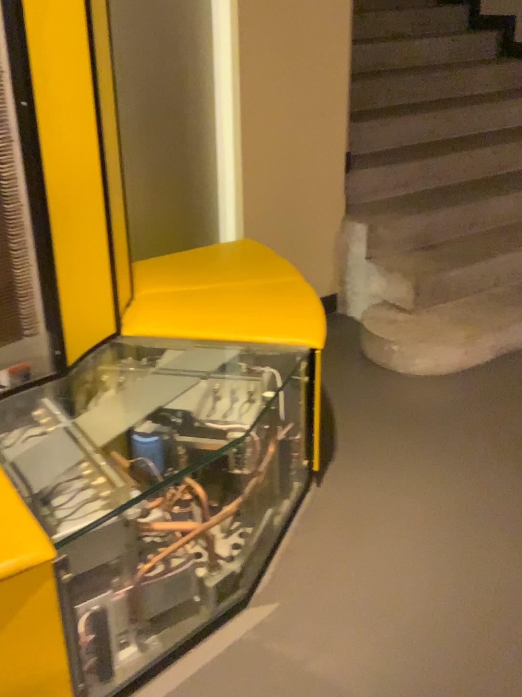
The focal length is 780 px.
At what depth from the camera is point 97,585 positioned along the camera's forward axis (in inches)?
63.9

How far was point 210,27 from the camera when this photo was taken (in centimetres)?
291

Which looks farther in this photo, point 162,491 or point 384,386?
point 384,386

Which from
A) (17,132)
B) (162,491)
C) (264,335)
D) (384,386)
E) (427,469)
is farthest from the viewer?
(384,386)

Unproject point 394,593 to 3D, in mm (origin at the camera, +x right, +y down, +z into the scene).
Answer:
(336, 614, 2005)

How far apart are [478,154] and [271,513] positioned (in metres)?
2.69

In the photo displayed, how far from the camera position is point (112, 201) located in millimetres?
2083

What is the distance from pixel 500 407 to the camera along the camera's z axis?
282 centimetres

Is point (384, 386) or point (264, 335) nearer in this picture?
point (264, 335)

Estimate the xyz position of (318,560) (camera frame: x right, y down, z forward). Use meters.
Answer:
(0.15, 0.57, 2.12)

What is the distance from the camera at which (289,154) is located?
10.5 feet

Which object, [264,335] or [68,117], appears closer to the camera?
[68,117]

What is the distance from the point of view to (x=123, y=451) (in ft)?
5.98

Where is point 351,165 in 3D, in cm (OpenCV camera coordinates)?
(44, -89, 375)

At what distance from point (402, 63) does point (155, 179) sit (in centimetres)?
238

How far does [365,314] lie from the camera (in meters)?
3.20

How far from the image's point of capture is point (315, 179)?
3.27 m

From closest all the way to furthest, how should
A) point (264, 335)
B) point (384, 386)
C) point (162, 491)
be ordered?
point (162, 491) → point (264, 335) → point (384, 386)

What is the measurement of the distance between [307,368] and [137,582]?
32.7 inches

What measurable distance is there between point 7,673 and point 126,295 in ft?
4.07

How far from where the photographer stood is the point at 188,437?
1918mm

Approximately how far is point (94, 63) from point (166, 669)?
4.80ft

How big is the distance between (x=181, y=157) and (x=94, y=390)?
1.31 meters
